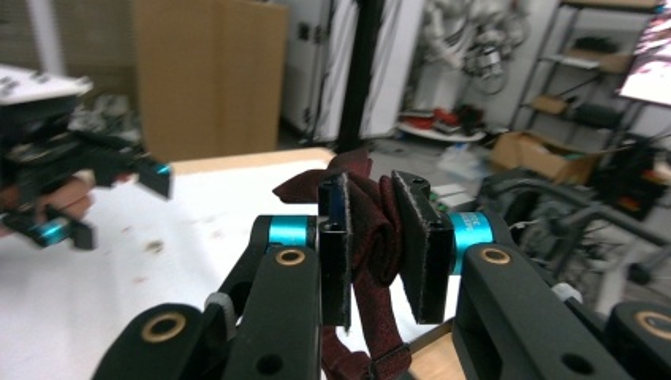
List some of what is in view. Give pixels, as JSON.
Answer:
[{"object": "dark red bow tie", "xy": [372, 230]}]

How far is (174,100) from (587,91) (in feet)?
9.514

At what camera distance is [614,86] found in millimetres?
2481

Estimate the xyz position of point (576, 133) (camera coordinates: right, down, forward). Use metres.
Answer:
(1.824, -0.418, 2.586)

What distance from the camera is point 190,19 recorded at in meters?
1.591

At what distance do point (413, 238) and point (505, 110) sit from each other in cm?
338.2

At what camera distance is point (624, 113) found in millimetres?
2199

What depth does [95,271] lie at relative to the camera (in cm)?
36.2

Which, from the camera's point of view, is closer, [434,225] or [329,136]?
[434,225]

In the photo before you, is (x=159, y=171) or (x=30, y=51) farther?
(x=30, y=51)

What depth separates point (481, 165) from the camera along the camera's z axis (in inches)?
104.84

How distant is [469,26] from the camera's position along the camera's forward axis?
274.6 centimetres

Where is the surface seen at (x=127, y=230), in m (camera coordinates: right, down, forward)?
(-0.261, 0.052, 0.428)

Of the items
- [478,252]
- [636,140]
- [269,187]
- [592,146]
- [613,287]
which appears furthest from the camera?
[592,146]

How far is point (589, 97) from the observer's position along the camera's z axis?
2612 mm

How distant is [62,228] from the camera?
0.799 feet

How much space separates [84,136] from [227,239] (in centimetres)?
19.4

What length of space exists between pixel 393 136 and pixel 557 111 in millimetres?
1249
